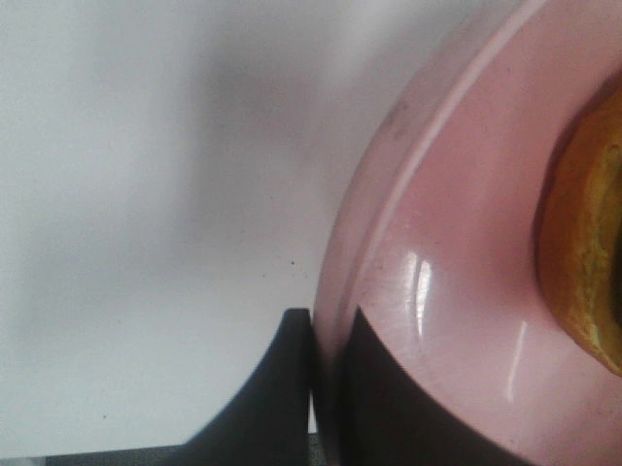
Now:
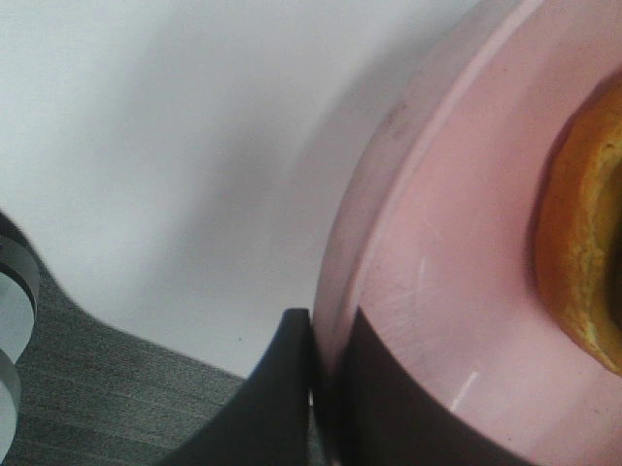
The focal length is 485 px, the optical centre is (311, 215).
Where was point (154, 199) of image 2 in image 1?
out of view
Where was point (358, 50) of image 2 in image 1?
[54, 35]
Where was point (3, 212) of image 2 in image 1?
out of view
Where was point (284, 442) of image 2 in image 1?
on the gripper
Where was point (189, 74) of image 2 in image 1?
out of view
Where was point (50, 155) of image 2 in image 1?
out of view
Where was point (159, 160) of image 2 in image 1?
out of view
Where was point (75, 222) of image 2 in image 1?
out of view
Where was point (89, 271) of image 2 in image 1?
out of view
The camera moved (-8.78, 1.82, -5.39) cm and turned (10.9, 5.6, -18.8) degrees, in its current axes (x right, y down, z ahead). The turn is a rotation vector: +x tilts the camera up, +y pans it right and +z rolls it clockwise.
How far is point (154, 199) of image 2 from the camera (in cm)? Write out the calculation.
Same point in image 1: out of view, so can't triangulate
Depth by eye ≈ 17.1 cm
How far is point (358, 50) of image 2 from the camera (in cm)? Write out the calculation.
Same point in image 1: (54, 35)
Lens distortion: small
Corrected for the turn = (54, 35) rotated by (-10.9, -5.6, 18.8) degrees = (68, 48)
Parallax in x = 68 - 358 = -290 px
Pixels from centre = 68 - 311 = -243 px
Depth = (focal length × move right - pixels from centre × move ahead) / parallax = (485 × (-8.78) - (-243) × (-5.39)) / (-290) = (-4258.3 - 1309.77) / (-290) = -5568.07 / (-290) = 19.2 cm
